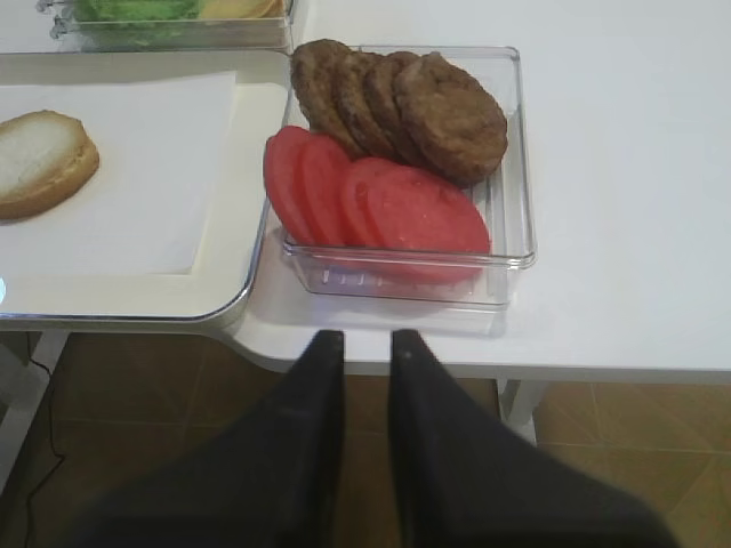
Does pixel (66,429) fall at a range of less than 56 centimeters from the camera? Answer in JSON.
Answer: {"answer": false}
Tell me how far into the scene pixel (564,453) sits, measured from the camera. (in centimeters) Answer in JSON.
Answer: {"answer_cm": 103.4}
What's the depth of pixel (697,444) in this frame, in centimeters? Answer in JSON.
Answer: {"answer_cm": 103.5}
